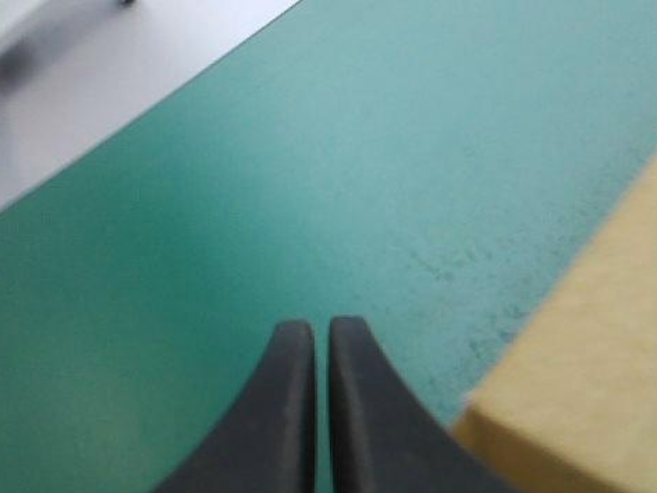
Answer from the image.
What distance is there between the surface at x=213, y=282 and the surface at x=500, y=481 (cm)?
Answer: The distance is about 42 cm.
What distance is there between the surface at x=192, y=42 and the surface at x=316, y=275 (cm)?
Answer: The distance is about 79 cm.
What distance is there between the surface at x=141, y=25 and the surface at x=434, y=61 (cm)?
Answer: The distance is about 84 cm.
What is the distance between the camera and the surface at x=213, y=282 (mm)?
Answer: Maybe 482 mm.
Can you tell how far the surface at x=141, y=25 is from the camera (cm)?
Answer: Looks like 118 cm.
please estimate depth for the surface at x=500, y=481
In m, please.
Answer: The camera is 0.07 m from the surface at x=500, y=481.
